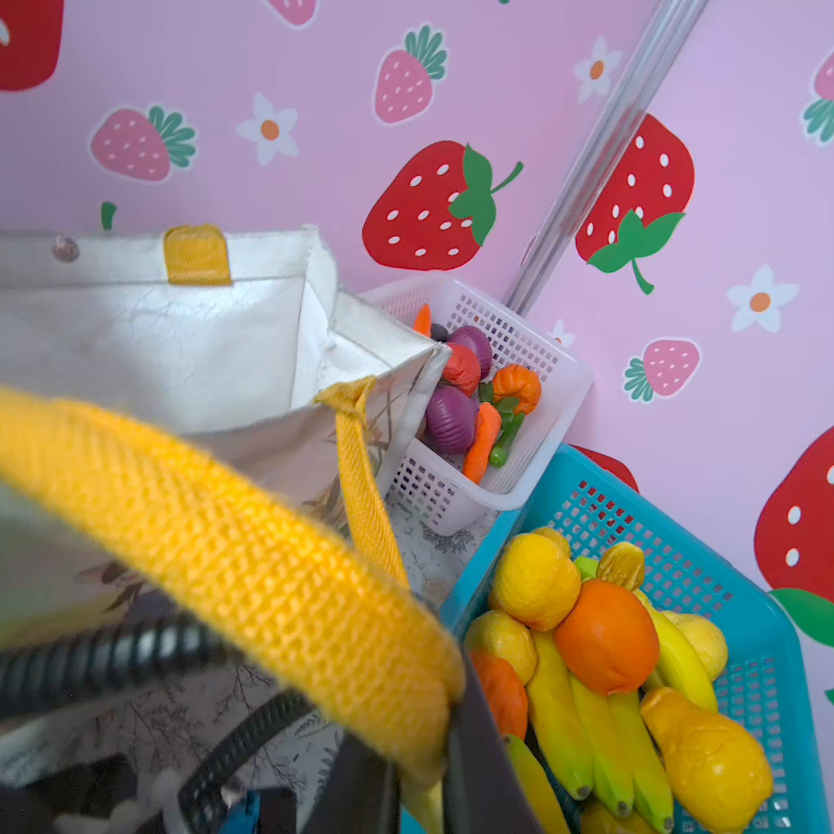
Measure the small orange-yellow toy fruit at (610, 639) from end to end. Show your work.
Actual size: about 7.2 cm
Endpoints: (585, 685), (634, 596)
Size in pixels = sqrt((634 - 585)^2 + (685 - 596)^2) = 102 px
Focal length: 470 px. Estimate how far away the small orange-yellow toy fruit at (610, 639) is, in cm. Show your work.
Distance = focal length * actual size / size in pixels = 470 * 7.2 / 102 = 33.2 cm
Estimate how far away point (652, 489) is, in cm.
55.5
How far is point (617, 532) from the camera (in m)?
0.468
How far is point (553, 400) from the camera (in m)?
0.613
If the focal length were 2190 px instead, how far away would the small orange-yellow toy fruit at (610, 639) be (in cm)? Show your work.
Distance = focal length * actual size / size in pixels = 2190 * 7.2 / 102 = 154.6 cm
